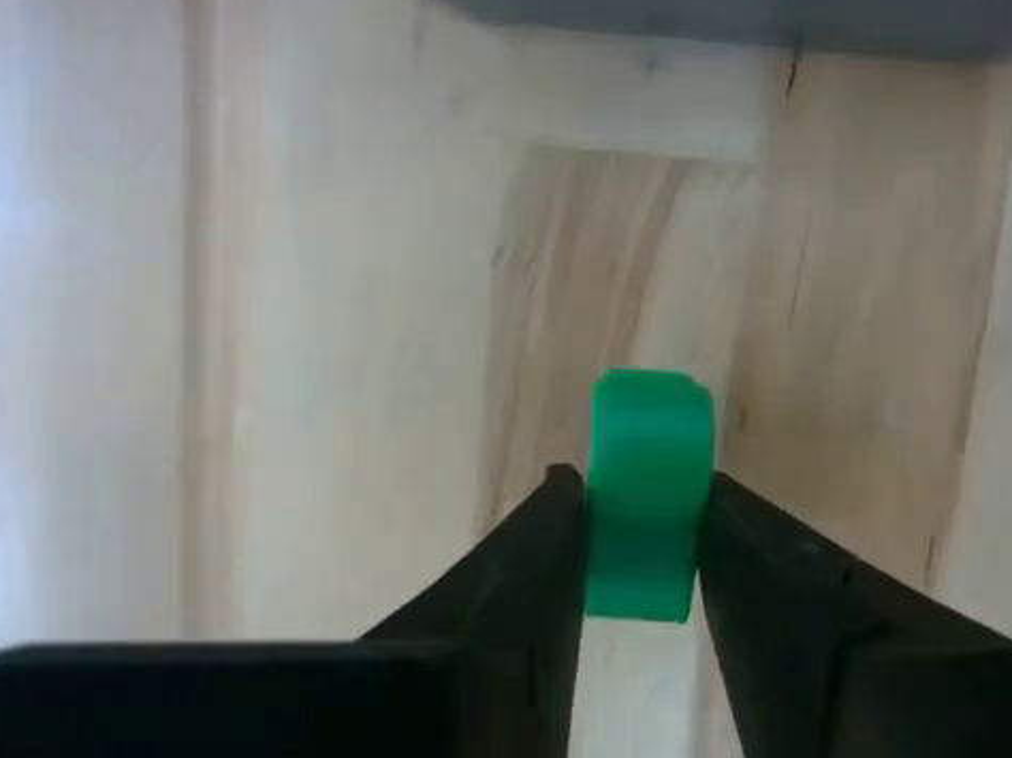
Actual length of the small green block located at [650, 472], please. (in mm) ~36 millimeters
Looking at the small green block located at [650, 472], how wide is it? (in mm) ~17 millimeters
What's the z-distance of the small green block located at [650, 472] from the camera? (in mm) ~98 millimeters
